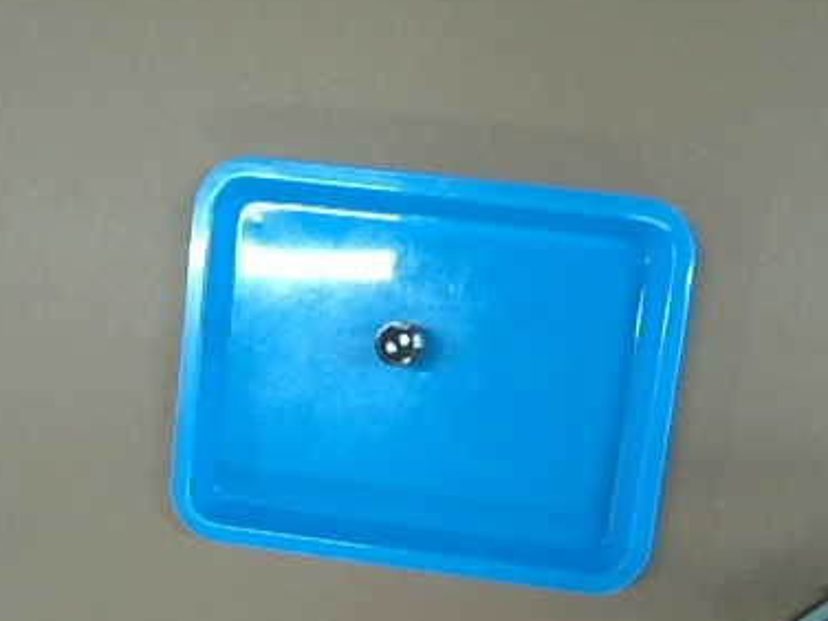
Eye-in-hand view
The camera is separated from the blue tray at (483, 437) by 60.4 cm.
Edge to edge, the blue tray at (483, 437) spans 33.5 cm.
